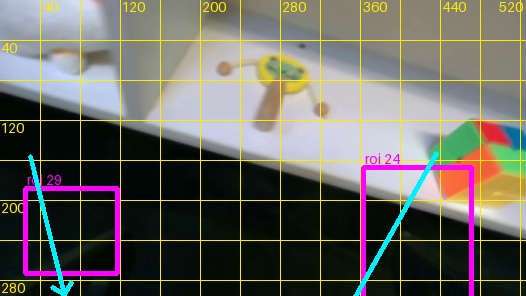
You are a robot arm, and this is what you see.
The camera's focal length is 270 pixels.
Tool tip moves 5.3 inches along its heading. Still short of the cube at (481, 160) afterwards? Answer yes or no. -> No.
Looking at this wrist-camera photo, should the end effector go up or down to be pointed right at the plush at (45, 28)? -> Up.
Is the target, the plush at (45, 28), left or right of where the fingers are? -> Left.
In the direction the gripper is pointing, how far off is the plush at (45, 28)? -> Approximately 4.6 inches.
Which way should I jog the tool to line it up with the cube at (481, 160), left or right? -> Right.
